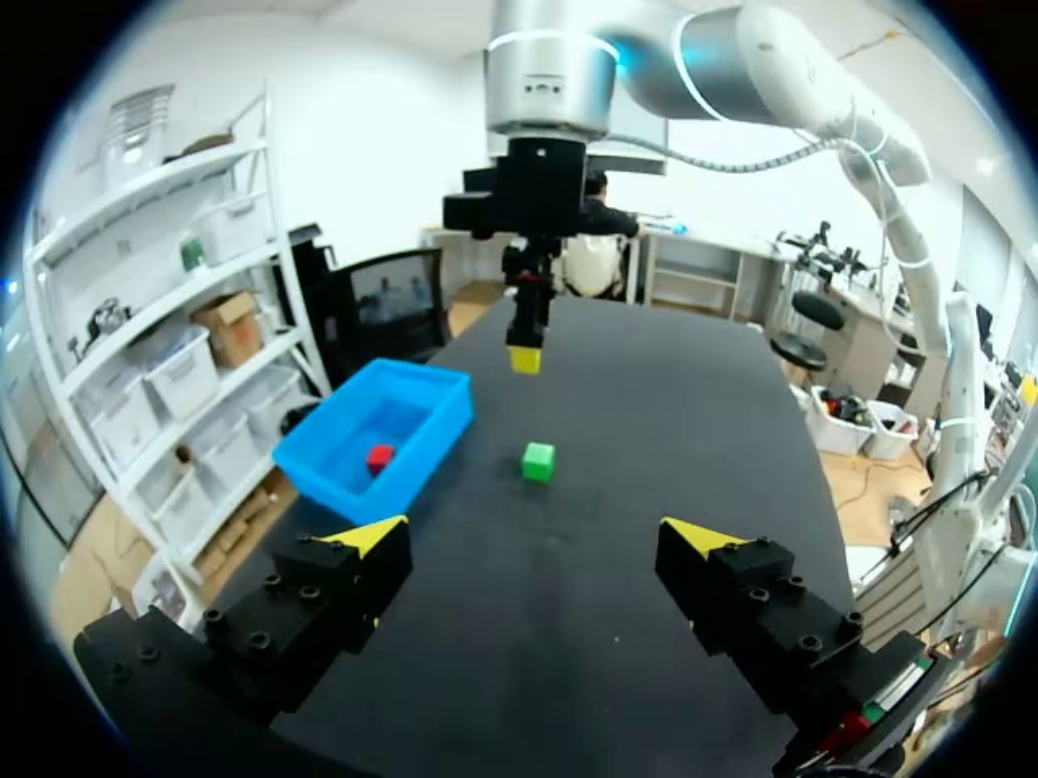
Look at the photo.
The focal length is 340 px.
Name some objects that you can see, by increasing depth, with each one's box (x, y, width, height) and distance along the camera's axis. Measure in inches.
1. red cube: [367, 444, 29, 33], 14.6 in
2. green cube: [522, 442, 33, 41], 14.8 in
3. blue plastic bin: [274, 360, 200, 165], 19.2 in
4. black office chair: [332, 248, 119, 118], 45.4 in
5. black office chair: [770, 290, 75, 83], 48.8 in
6. white plastic bin: [235, 365, 80, 77], 51.4 in
7. white storage shelf: [655, 259, 81, 30], 100.0 in

